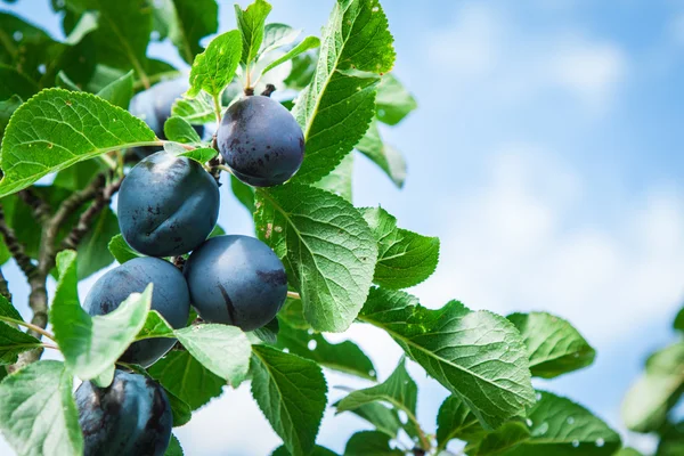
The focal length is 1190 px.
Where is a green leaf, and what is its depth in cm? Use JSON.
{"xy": [459, 352], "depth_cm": 50.4}
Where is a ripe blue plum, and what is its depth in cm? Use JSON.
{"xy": [161, 301], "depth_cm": 45.8}
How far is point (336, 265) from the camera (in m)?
0.489
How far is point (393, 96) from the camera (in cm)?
72.8
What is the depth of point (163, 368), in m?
0.566
